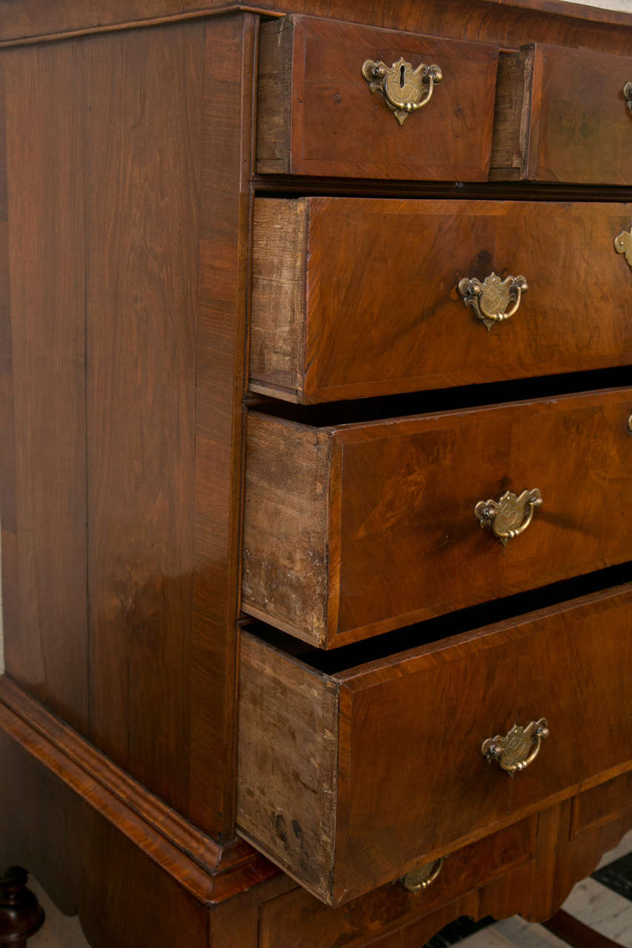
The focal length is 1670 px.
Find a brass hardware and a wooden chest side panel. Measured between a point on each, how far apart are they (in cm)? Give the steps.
Brass hardware: at (402, 84), depth ~ 173.5 cm
Wooden chest side panel: at (144, 392), depth ~ 192.7 cm
Gap across the image ~ 42.5 cm
Depth gap = 192.7 - 173.5 = 19.2 cm
Distance = sqrt(gap across the image**2 + depth gap**2) = sqrt(42.5**2 + 19.2**2) = 46.6 cm
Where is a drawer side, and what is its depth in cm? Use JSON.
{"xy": [287, 763], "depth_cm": 181.0}
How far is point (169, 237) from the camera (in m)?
1.843
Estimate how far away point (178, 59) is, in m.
1.791
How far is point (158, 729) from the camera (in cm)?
200.4
